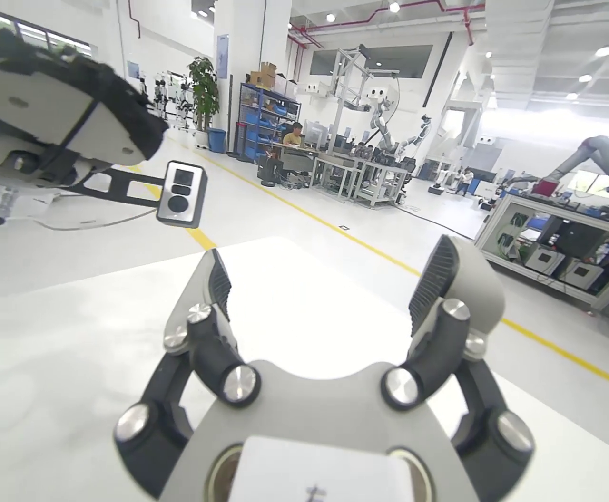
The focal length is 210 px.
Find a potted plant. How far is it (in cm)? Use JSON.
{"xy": [203, 77], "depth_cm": 440.2}
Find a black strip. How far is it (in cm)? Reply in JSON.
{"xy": [449, 39], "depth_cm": 512.4}
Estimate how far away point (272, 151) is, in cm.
411.5
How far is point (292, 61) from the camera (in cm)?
660.8
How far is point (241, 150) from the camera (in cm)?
484.6
